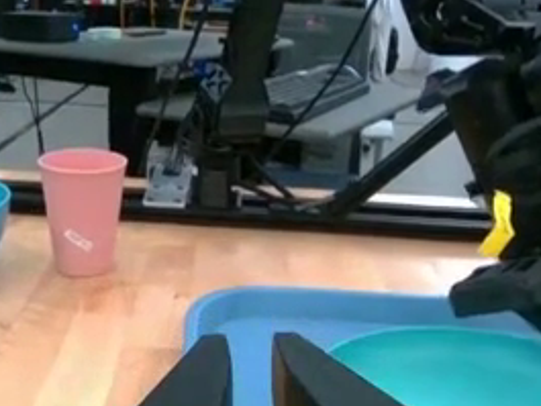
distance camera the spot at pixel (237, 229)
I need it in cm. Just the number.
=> 79.8
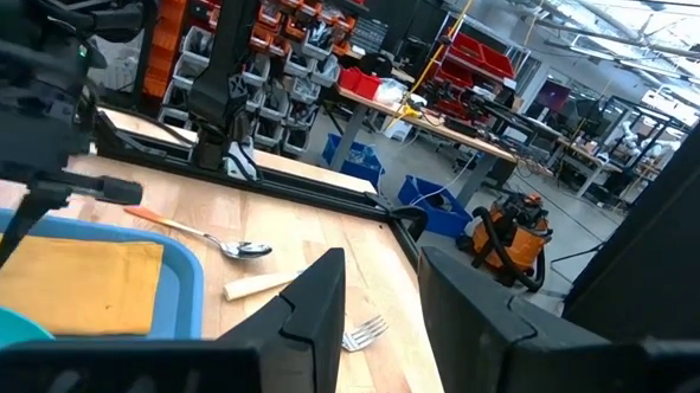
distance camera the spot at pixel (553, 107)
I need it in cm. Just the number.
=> 517.9
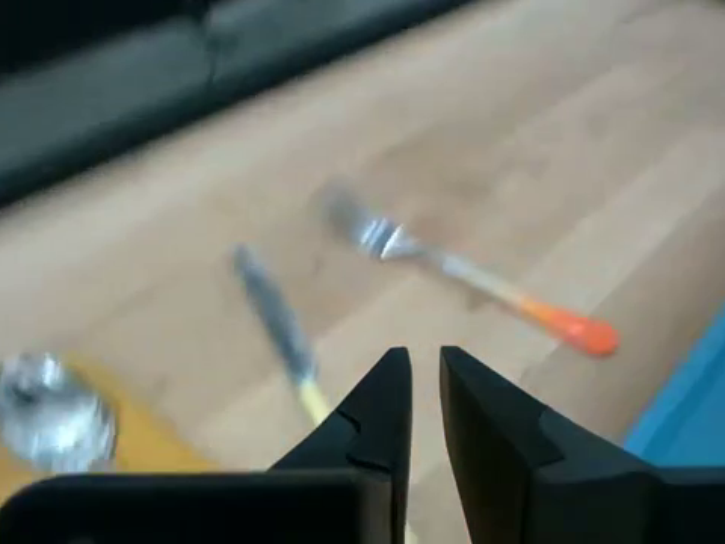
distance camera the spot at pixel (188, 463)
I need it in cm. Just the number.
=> 23.7
